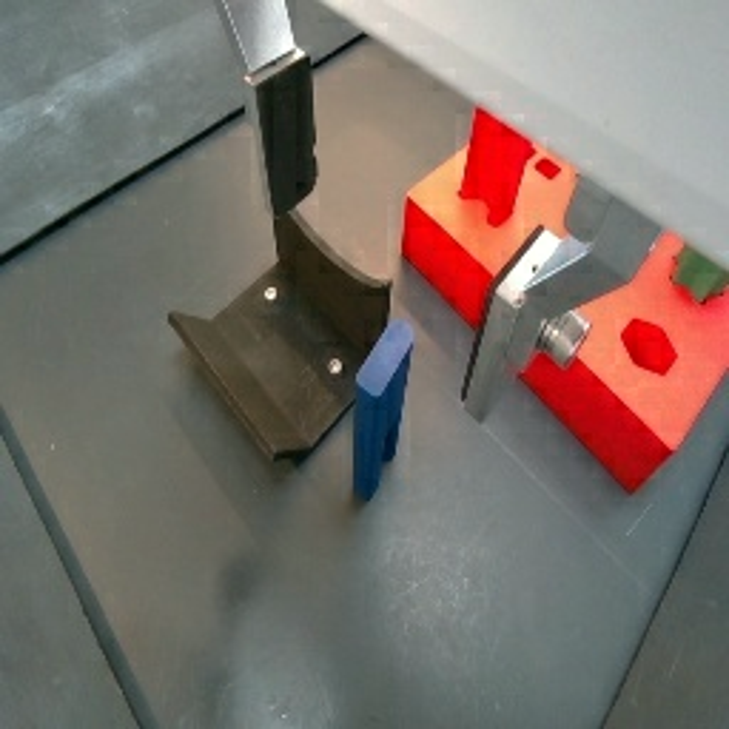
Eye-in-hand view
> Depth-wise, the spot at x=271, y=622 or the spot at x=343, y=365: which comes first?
The spot at x=271, y=622
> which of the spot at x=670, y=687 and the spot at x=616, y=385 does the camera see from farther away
The spot at x=616, y=385
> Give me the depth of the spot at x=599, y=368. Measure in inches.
Approx. 11.3 inches
